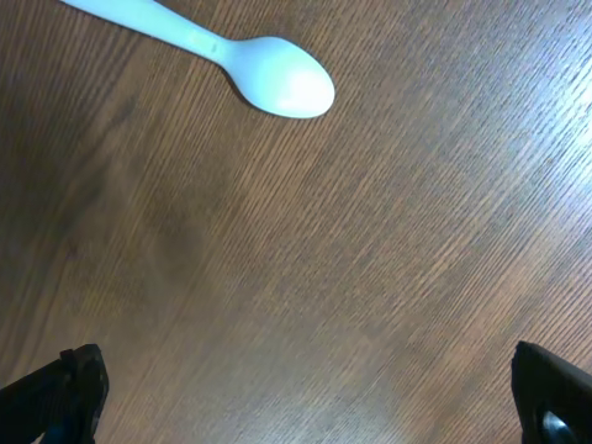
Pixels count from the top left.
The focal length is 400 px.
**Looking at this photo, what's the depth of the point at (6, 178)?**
Around 23.4 centimetres.

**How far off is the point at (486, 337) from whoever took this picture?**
Around 22.6 centimetres.

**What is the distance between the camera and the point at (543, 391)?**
Around 8.2 centimetres.

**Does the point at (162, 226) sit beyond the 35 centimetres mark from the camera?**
No.

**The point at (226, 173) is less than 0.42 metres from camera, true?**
Yes.

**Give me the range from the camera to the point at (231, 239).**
Around 22.8 centimetres.

